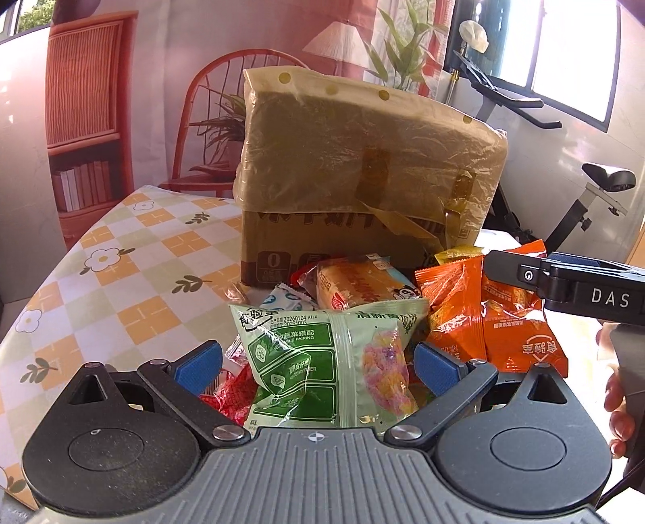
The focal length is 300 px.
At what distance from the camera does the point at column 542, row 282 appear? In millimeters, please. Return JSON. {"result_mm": 120}
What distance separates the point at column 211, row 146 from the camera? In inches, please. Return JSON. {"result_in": 26.8}
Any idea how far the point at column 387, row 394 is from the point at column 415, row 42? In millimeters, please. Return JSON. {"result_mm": 1108}
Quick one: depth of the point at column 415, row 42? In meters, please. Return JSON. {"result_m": 0.780}
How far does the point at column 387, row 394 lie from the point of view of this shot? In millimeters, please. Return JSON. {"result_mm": 160}
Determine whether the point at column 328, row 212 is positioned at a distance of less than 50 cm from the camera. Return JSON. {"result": true}
